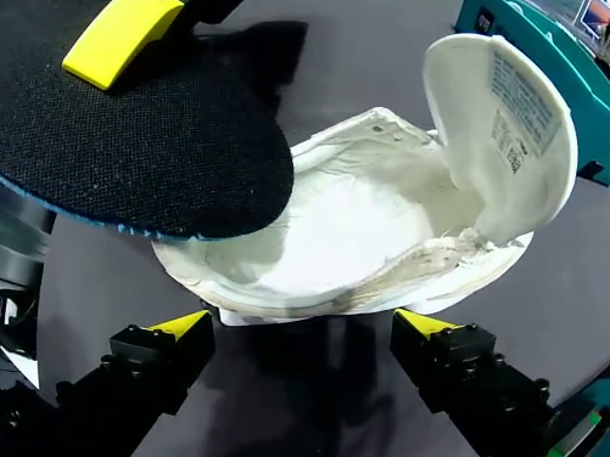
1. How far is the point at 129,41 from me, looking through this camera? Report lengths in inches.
2.0 inches
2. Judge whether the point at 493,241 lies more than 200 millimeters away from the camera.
no
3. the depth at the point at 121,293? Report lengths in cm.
19.2 centimeters
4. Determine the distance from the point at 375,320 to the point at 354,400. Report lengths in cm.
6.6 centimeters
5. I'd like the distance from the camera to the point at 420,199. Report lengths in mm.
176 millimeters
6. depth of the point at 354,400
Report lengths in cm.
16.2 centimeters
